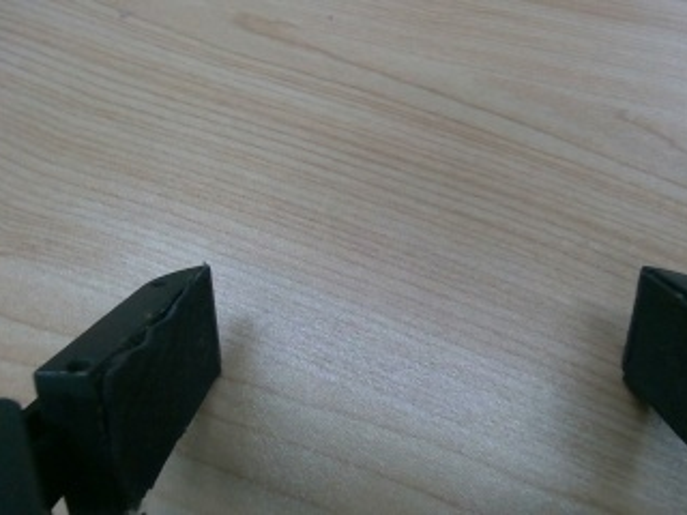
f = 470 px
Input: How far is point <642, 413> from where the picture was taken?
(A) 42.7 centimetres (B) 9.0 centimetres (C) 19.6 centimetres
Output: (B)
Input: Camera distance of point <524, 292>?
(A) 15.9 centimetres (B) 10.3 centimetres
Output: (B)
Input: How far away from the viewer does point <297, 114> sit?
(A) 13.0 centimetres (B) 5.3 centimetres (C) 8.3 centimetres
Output: (A)
Input: What distance separates point <5, 174> from the camera?
(A) 12.8 centimetres (B) 6.3 centimetres
Output: (A)
Input: Give me the range from the camera to point <76, 168>.
(A) 12.7 centimetres (B) 22.9 centimetres
Output: (A)
Input: is point <59, 41> more distant from the lens than point <205, 292>
(A) Yes (B) No
Output: (A)
